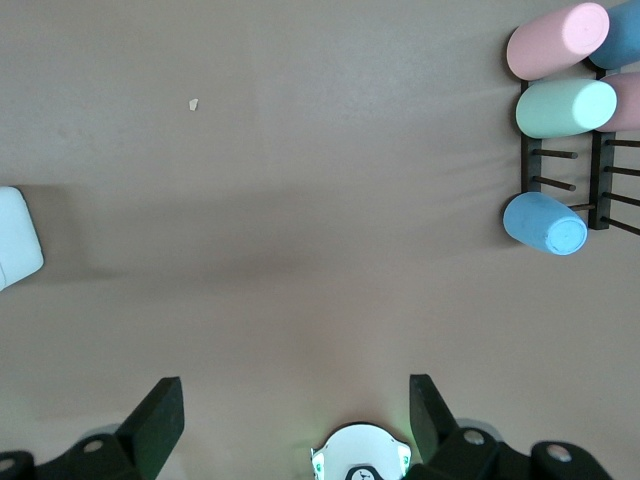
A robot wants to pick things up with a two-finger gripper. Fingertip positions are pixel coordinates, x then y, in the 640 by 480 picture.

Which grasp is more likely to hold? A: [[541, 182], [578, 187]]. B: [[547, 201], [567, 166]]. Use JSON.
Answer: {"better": "A", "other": "blocked"}

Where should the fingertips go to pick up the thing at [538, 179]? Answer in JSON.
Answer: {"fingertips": [[552, 193], [561, 173]]}

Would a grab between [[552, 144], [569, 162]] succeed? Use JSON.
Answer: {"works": true}

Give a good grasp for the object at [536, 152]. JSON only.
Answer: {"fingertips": [[556, 143], [560, 165]]}

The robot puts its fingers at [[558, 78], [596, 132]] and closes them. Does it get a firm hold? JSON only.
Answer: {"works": true}

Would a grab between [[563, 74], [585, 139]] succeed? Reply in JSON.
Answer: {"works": true}

